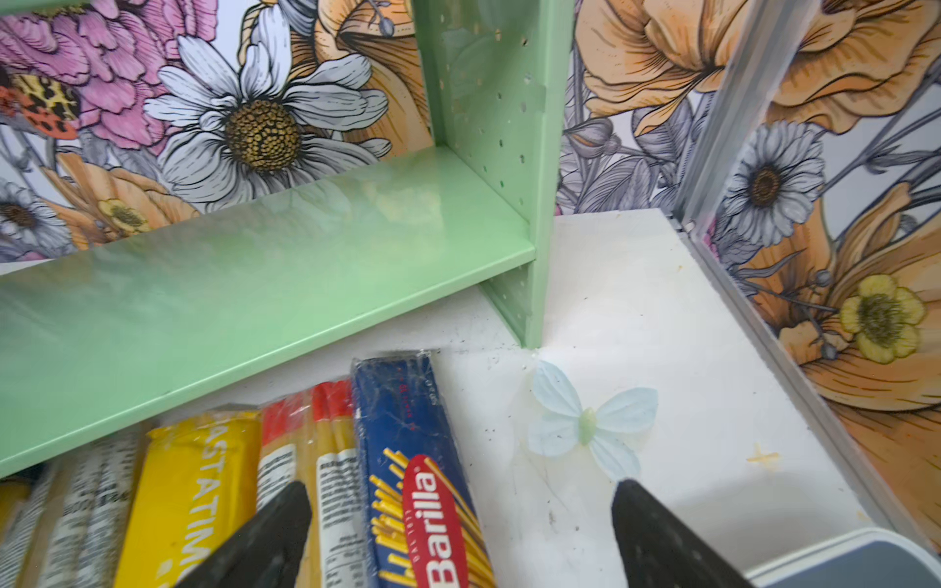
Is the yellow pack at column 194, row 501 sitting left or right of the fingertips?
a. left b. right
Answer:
a. left
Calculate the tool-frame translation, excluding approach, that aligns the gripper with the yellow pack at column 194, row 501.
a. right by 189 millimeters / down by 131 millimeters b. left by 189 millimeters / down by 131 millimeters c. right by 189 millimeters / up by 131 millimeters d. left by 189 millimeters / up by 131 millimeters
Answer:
b. left by 189 millimeters / down by 131 millimeters
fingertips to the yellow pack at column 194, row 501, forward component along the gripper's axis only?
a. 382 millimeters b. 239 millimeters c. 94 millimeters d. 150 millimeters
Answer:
c. 94 millimeters
